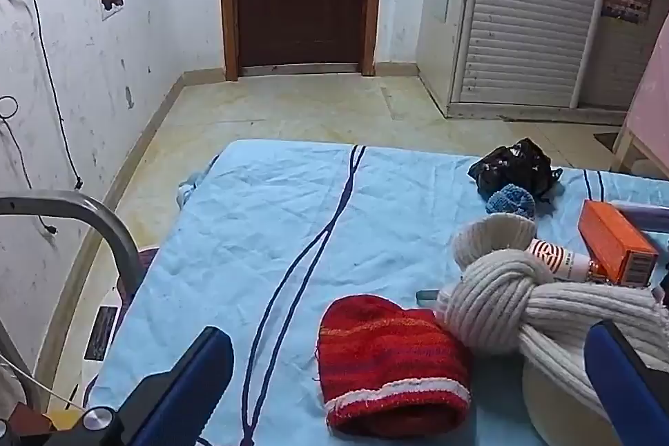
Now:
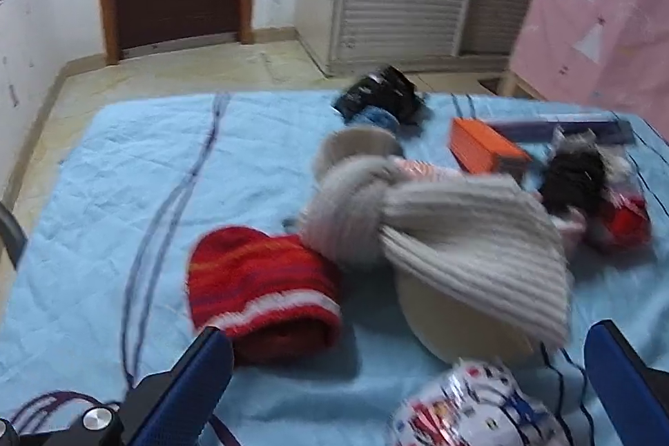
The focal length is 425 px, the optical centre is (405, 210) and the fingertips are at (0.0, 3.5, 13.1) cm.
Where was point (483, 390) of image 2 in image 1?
out of view
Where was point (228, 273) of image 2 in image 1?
[362, 344]
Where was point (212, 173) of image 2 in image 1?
[347, 232]
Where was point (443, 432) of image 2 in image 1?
out of view
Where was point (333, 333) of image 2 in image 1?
[460, 417]
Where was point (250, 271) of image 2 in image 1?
[385, 347]
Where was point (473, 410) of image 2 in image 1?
out of view
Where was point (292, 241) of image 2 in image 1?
[428, 321]
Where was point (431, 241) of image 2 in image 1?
[566, 344]
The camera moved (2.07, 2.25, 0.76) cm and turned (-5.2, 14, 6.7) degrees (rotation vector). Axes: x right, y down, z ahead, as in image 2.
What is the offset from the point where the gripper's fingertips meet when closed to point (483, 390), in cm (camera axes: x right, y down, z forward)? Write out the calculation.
Same point in image 1: out of view, so can't triangulate
Estimated depth: about 14.7 cm
Right of the camera: about 2.9 cm
Down from the camera: about 6.7 cm
Offset = (right, down, depth) - fingertips = (2.9, 6.7, 14.7) - (0.0, 3.5, 13.1) = (2.9, 3.2, 1.6) cm
Is that point where the fingertips would close? no
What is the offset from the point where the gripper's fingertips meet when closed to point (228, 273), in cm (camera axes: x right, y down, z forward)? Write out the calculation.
Same point in image 1: (362, 344)
Lens distortion: small
Corrected for the turn = (362, 344) rotated by (5.2, -14, -6.7) degrees = (269, 319)
Parallax in y = 319 - 273 = 46 px
Pixels from centre = 319 - 210 = 109 px
Depth = (focal length * move down - pixels from centre * move ahead) / parallax = (425 * 2.25 - 109 * 0.76) / 46 = (956.25 - 82.84) / 46 = 873.41 / 46 = 19.0 cm
Right of the camera: about -8.5 cm
Down from the camera: about 3.0 cm
Offset = (right, down, depth) - fingertips = (-8.5, 3.0, 19.0) - (0.0, 3.5, 13.1) = (-8.5, -0.5, 5.9) cm
Is that point where the fingertips would close? no
